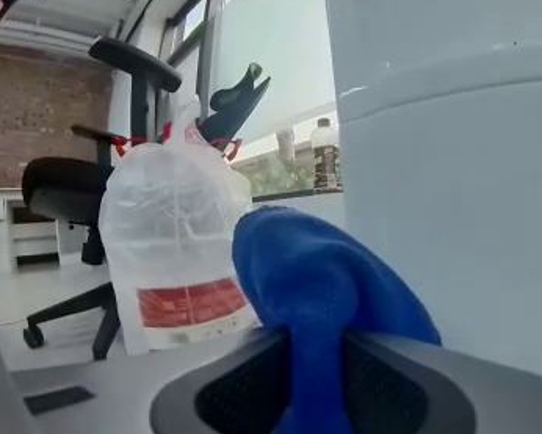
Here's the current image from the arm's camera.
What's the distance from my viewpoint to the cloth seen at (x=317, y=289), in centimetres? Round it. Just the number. 10
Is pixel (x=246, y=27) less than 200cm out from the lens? yes
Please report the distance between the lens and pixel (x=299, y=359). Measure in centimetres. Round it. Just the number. 9
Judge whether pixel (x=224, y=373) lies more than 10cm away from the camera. no
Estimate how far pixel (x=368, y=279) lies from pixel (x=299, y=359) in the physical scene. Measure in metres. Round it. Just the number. 0.05
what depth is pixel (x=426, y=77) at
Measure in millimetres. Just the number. 109
